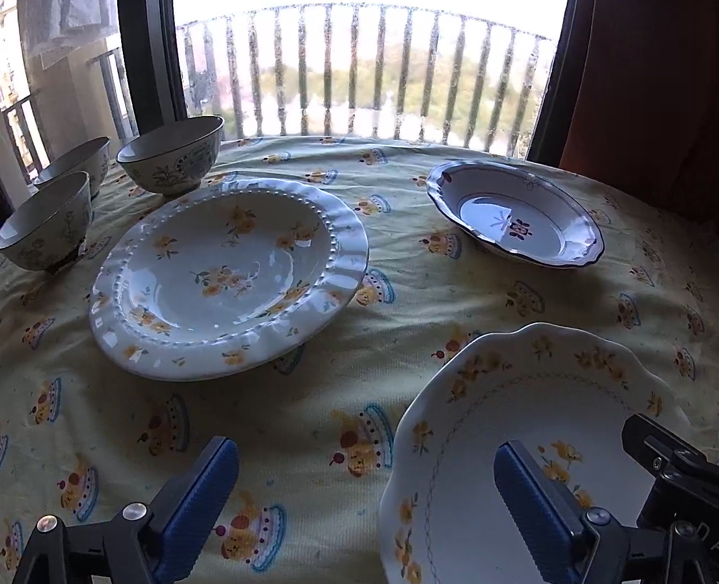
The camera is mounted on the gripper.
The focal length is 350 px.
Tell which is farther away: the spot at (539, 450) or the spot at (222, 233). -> The spot at (222, 233)
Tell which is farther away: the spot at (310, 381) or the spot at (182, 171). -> The spot at (182, 171)
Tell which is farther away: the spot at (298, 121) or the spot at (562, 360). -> The spot at (298, 121)
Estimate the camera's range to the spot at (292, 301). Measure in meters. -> 0.216 meters
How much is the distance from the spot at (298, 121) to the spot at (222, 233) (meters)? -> 0.470 meters
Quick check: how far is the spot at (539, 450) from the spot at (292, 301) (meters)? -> 0.173 meters
